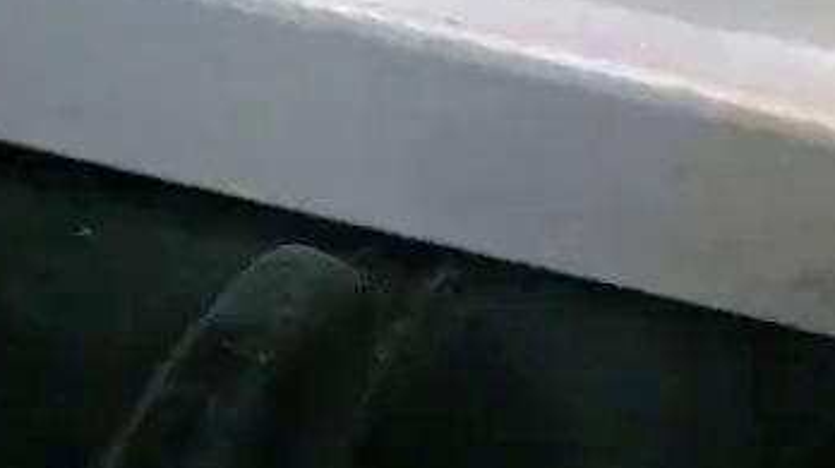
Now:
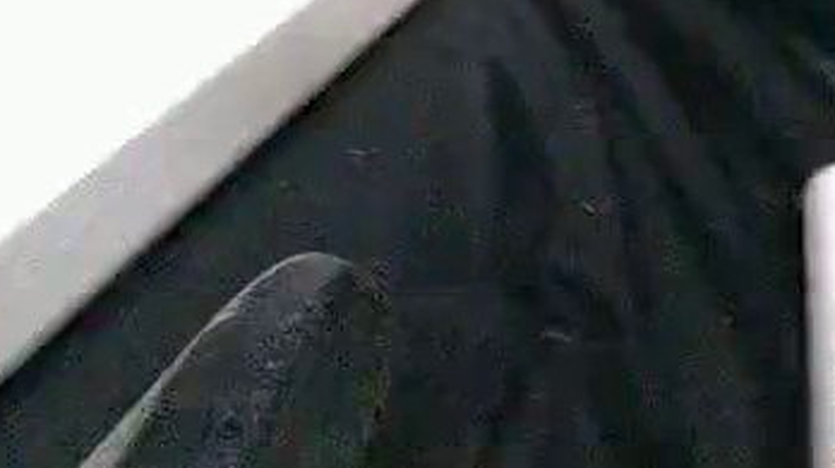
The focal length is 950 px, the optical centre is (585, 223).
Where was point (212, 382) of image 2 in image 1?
on the gripper
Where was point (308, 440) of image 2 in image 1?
on the gripper
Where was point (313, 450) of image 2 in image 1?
on the gripper
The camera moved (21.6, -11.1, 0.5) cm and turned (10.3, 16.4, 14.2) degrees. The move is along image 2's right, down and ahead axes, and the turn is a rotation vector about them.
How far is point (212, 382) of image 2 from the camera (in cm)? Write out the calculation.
Match in image 1: it moves with the camera, so can't triangulate
Depth by eye ~ 7.5 cm
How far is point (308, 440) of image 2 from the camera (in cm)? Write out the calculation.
Match in image 1: it moves with the camera, so can't triangulate
Depth by eye ~ 8.0 cm
